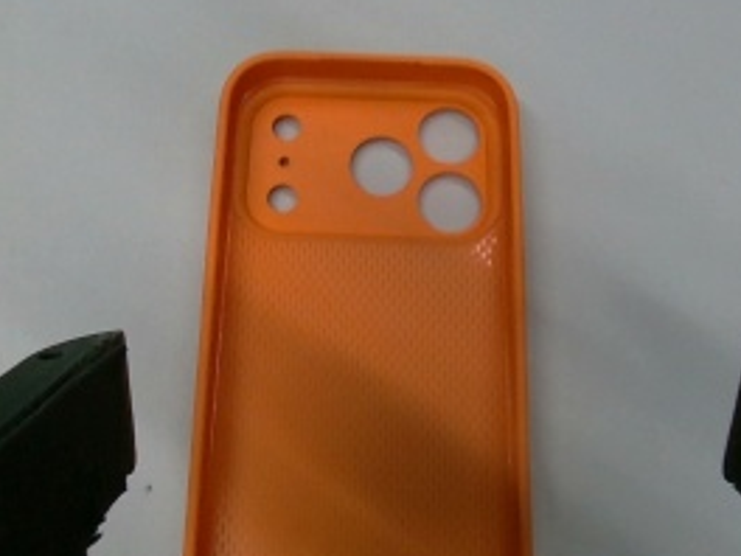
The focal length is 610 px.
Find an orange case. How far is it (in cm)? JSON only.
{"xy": [360, 537], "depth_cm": 13.7}
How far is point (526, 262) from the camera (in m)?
0.15
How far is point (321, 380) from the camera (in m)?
0.14
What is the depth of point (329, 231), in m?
0.15
